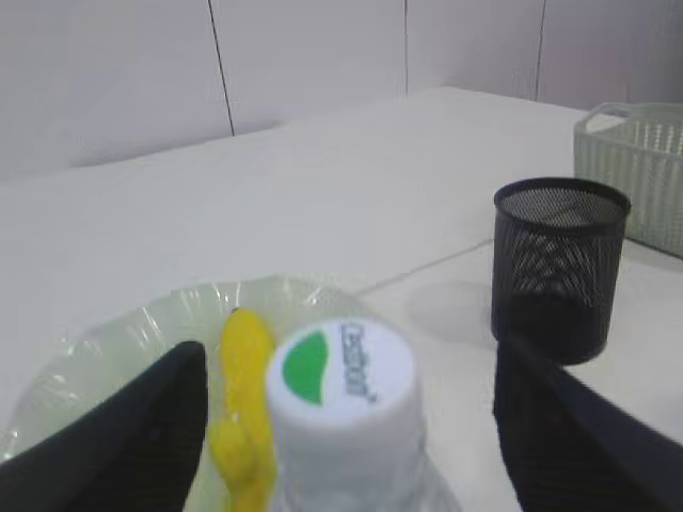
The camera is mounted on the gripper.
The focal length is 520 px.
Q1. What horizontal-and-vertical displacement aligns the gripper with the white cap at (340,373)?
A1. Needs 0.1 inches to the left and 0.4 inches up to point at the white cap at (340,373).

